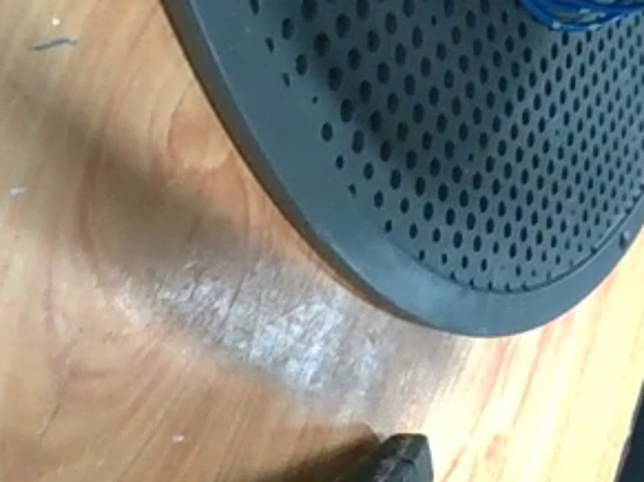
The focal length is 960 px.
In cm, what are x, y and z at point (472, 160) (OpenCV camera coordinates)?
(2.3, -1.2, 14.8)

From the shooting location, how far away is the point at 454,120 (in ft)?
0.469

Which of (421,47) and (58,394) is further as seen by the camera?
(421,47)

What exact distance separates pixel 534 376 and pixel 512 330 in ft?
0.075

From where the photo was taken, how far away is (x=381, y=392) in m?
0.144

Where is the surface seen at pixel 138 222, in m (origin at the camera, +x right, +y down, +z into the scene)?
(-0.018, -0.002, 0.105)

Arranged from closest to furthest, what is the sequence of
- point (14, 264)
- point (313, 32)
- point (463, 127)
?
point (14, 264) < point (313, 32) < point (463, 127)

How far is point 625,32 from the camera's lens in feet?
0.608

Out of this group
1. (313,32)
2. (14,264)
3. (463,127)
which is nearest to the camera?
(14,264)

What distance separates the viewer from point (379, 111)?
5.04 inches

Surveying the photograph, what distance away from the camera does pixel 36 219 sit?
0.314 ft

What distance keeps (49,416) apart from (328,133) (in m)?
0.046

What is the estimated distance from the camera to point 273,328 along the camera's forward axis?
0.122 metres

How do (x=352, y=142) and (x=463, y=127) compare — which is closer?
(x=352, y=142)

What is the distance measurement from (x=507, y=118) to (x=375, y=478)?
64 millimetres

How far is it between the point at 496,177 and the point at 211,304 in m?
0.060

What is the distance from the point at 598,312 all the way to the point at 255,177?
4.59 inches

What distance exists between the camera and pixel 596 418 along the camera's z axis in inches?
8.52

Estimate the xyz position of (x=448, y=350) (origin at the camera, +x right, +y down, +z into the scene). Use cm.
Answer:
(2.1, 1.8, 15.7)

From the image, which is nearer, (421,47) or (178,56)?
(178,56)

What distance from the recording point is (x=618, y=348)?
0.220 meters

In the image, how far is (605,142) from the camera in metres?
0.187
